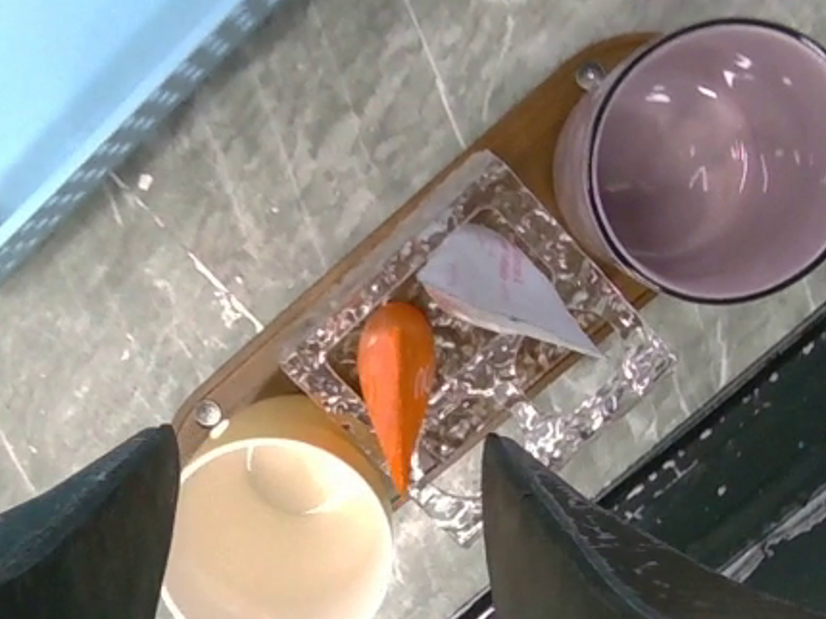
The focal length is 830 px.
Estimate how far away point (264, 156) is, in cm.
37.5
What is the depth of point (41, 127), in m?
0.37
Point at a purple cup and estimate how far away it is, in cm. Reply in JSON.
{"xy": [713, 145], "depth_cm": 33.7}
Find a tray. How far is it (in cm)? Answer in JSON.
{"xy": [27, 12], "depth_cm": 36.3}
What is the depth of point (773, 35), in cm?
25.3
